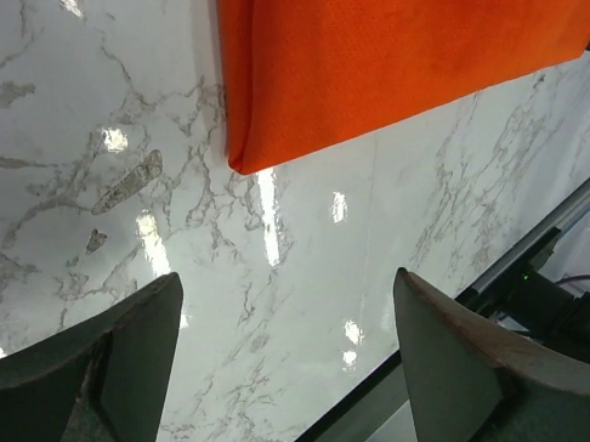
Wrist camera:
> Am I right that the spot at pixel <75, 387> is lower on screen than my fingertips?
yes
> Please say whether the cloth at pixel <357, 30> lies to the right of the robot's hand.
yes
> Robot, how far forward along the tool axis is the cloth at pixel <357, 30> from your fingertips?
4.8 cm
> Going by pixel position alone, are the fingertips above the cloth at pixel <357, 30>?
no
